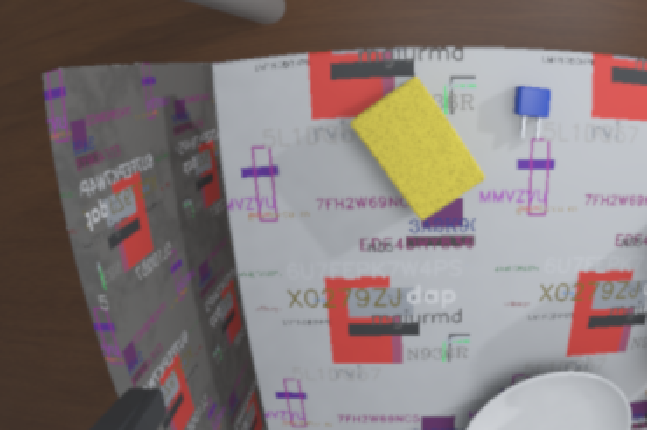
Prompt: What side-to-side motion aligns the claw with the plug? Answer in a sentence.
Response: Laterally, the plug lies away from the gripper tips by 11.0 centimetres to the right.

Prompt: What side-to-side motion aligns the claw with the sponge at column 418, row 147? Answer in a sentence.
Response: Laterally, the sponge at column 418, row 147 lies away from the gripper tips by 1.9 centimetres to the right.

Prompt: What side-to-side motion aligns the claw with the surface at column 235, row 200? Answer in a sentence.
Response: Laterally, the surface at column 235, row 200 lies away from the gripper tips by 13.8 centimetres to the left.

Prompt: What side-to-side motion aligns the claw with the surface at column 175, row 243? Answer in a sentence.
Response: Laterally, the surface at column 175, row 243 lies away from the gripper tips by 20.7 centimetres to the left.

Prompt: Along the approach direction, how far is the plug past the fingertips? Answer in a sentence.
Response: Counting only the direction the gripper points, the plug is ahead of the jaw tips by 30.2 centimetres.

Prompt: Along the tool's up/down axis, how far is the plug from the gripper's pointing line? Answer in a sentence.
Response: Viewed through the wrist-mounted camera, the plug is displaced vertically from the gripper's boresight by 4.8 centimetres up.

Prompt: After going 20 centimetres forward, am I still short of the surface at column 235, row 200?
Response: Yep

